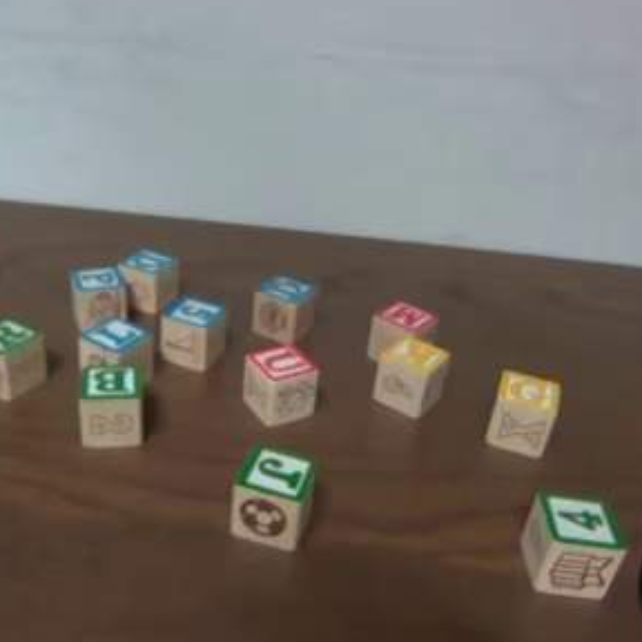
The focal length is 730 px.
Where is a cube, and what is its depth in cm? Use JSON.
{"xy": [576, 547], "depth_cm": 29.3}
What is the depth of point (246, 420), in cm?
39.7
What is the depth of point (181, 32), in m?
0.554
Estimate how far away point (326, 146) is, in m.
0.586
